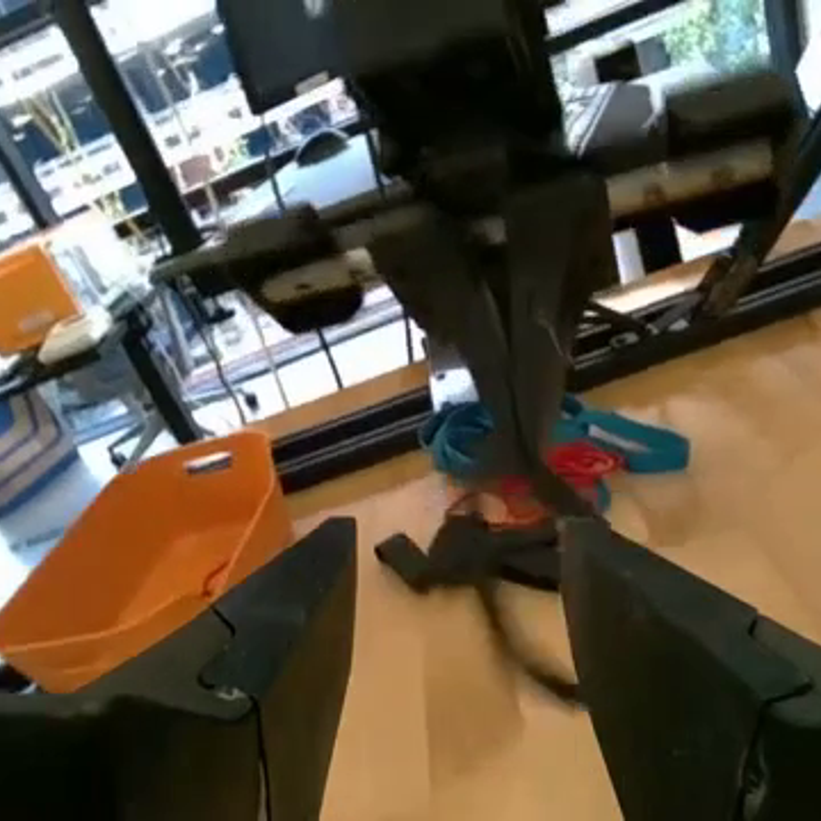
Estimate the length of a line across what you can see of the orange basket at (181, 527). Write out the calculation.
True size ≈ 21.5 cm
Opposite edges: (6, 661), (270, 458)
Apparent size = √((270 − 6)² + (661 − 458)²) = 333 px
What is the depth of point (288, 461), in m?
0.619
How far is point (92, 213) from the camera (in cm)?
215.1
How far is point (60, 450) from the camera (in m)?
3.365
